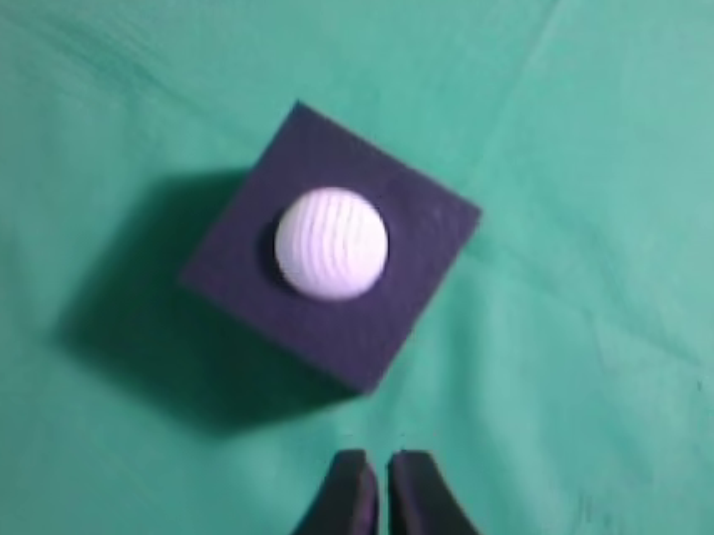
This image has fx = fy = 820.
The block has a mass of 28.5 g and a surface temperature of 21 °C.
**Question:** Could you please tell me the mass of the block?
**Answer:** The block has a mass of 28.5 g.

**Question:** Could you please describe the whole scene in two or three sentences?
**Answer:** A pale, rounded object with fine ridges sits on top of a dark, square-faced block, seen from above. The block rests on a slightly wrinkled green cloth and casts a shadow to its lower left. Two dark gripper tips are visible at the bottom edge of the photo.

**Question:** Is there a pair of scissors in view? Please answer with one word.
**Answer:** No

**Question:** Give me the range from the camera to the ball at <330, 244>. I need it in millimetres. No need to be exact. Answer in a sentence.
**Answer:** Seen from the camera, the ball at <330, 244> lies at a depth of 287 millimeters.

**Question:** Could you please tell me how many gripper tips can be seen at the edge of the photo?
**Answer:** Two gripper tips

